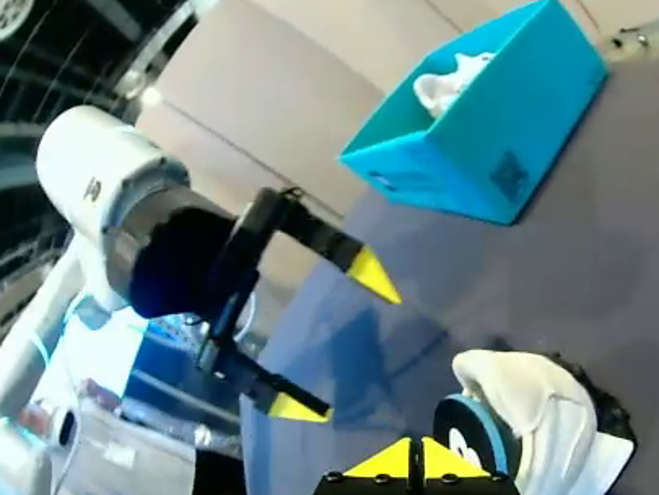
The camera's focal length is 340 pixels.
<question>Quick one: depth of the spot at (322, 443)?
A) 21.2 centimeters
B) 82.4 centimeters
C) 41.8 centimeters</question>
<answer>C</answer>
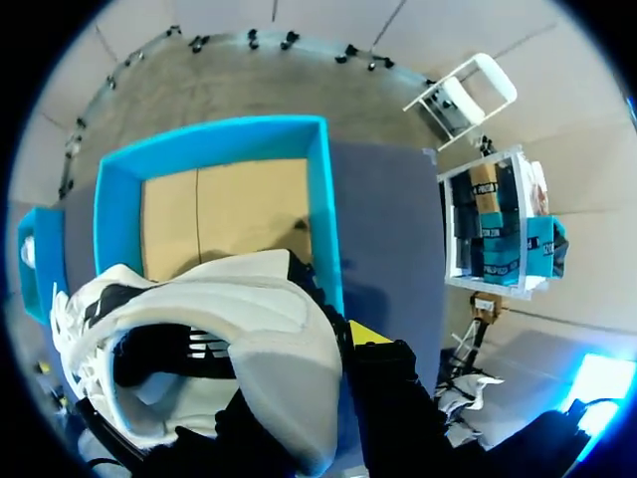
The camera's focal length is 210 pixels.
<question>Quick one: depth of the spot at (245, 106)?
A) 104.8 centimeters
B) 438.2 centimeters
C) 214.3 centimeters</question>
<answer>A</answer>
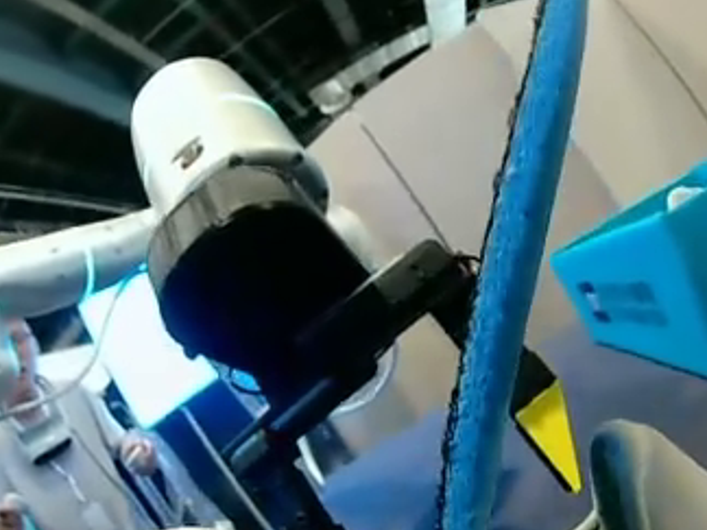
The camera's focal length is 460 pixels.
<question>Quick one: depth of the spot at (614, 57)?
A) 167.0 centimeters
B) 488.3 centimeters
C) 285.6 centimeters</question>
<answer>A</answer>
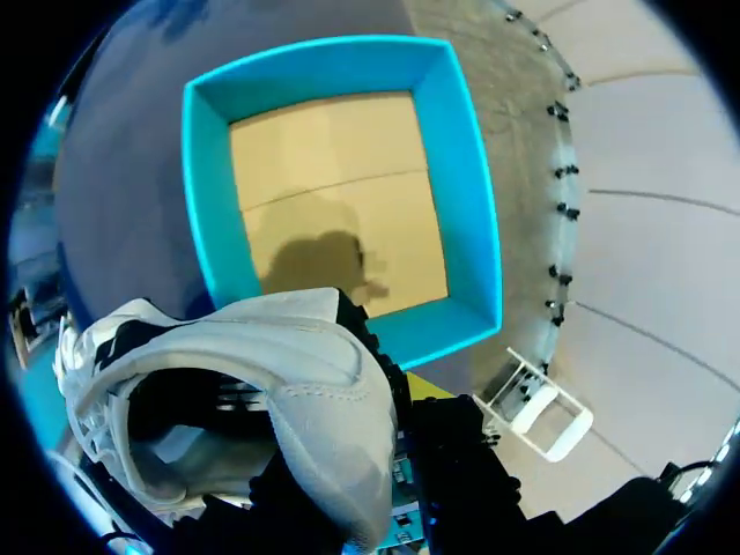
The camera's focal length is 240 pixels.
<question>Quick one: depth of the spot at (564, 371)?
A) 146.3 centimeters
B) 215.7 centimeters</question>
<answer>A</answer>
